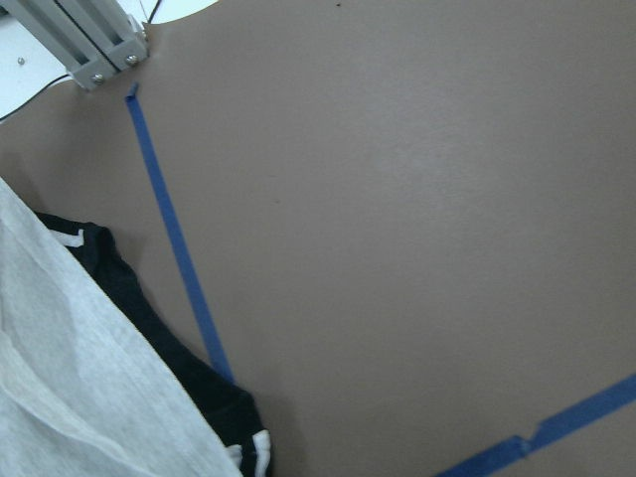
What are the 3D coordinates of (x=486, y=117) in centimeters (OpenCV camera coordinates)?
(10.7, -7.6, 29.4)

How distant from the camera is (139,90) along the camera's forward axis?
1.269ft

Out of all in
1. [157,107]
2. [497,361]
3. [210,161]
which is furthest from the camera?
[157,107]

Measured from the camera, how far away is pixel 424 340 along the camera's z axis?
9.85 inches

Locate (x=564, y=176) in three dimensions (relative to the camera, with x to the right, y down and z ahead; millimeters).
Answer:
(142, -35, 266)

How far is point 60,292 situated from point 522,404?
30.3 centimetres

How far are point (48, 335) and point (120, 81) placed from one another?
217 millimetres

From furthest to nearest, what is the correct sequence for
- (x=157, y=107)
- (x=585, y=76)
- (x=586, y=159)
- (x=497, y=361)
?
(x=157, y=107) > (x=585, y=76) > (x=586, y=159) > (x=497, y=361)

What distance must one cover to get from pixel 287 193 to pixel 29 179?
0.230 meters

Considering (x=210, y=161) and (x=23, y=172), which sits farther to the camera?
(x=23, y=172)

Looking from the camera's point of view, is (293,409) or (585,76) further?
(585,76)

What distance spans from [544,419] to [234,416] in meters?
0.161

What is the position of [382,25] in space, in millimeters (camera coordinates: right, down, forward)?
(47, -160, 347)

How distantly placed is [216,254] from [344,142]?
4.54 inches

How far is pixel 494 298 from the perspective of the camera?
249 mm

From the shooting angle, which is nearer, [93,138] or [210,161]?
[210,161]

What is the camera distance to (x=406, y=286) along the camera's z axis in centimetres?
26.4

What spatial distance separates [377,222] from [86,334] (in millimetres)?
205

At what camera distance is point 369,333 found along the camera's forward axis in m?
0.260

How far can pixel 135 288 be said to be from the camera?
0.310 metres

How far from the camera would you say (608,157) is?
0.866 feet

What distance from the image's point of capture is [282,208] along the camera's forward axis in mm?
307

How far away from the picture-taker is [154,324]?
0.970 ft
